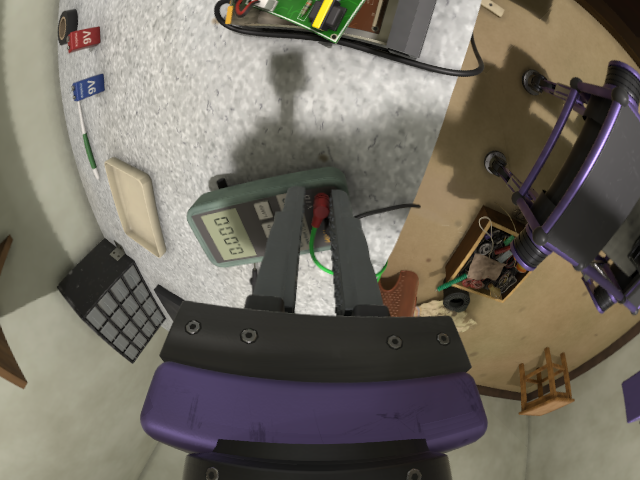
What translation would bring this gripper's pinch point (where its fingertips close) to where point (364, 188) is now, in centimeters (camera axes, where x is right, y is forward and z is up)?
(3.7, 2.4, 1.3)

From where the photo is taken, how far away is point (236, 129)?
0.627ft

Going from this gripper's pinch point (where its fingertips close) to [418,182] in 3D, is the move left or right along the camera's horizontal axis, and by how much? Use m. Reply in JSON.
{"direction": "right", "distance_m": 0.075}

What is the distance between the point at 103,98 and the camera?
0.208m

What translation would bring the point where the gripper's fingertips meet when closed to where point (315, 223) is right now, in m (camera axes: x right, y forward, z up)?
(-0.001, -0.004, -0.017)

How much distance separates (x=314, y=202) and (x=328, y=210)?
1.2 centimetres

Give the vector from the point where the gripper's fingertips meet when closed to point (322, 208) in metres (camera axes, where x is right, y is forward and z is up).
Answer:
(0.004, -0.013, -0.008)

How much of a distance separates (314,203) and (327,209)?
11mm

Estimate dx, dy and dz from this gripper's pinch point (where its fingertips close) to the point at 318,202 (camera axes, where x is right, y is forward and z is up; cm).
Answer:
(0.1, -1.1, -0.4)

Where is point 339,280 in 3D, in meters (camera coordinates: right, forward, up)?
(0.008, 0.097, -0.016)

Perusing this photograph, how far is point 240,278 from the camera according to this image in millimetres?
334

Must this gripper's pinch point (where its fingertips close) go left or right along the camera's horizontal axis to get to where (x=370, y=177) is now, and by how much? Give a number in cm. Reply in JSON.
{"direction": "right", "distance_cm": 4.1}

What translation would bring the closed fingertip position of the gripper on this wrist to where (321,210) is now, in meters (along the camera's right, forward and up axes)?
(0.003, -0.012, -0.009)

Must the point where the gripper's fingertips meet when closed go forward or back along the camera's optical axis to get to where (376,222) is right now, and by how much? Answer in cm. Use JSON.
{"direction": "forward", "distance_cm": 4.0}

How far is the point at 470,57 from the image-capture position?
0.549m

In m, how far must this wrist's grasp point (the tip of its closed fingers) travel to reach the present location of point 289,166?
0.053

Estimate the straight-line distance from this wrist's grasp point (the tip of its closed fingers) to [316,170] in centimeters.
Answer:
2.5

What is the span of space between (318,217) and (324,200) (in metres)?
0.012

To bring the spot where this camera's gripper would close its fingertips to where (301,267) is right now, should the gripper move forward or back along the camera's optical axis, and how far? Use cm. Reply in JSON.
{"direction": "forward", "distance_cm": 10.8}

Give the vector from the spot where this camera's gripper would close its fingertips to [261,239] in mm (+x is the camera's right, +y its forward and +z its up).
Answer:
(-44, 24, -27)
